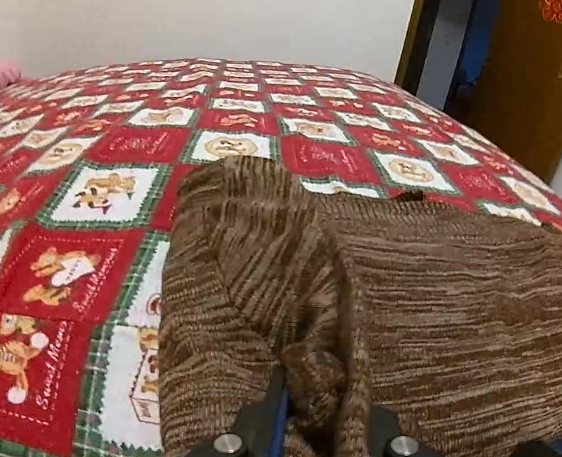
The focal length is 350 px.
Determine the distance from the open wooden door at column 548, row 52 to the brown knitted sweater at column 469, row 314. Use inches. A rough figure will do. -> 97 in.
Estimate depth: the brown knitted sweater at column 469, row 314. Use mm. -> 160 mm.
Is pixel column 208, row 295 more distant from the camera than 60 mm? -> Yes.
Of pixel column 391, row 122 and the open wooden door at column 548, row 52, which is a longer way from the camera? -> The open wooden door at column 548, row 52.
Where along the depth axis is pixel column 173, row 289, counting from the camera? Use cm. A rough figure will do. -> 15 cm.
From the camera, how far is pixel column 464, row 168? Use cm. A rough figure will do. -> 40 cm.
